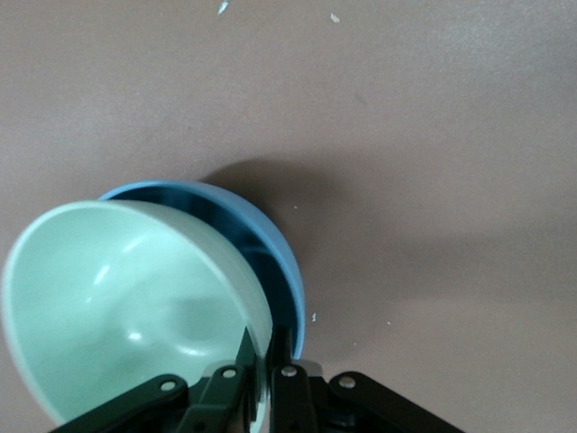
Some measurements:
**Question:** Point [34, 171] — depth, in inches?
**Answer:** Approximately 9.2 inches.

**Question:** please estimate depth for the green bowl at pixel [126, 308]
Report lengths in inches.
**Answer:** Looks like 7.3 inches.

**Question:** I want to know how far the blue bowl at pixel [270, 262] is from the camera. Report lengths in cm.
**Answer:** That's 17.8 centimeters.

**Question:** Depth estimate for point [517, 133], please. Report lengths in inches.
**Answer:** The camera is 6.4 inches from point [517, 133].

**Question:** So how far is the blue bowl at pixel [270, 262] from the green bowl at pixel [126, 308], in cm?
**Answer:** 8.2 centimeters

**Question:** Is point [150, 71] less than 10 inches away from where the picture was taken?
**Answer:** yes

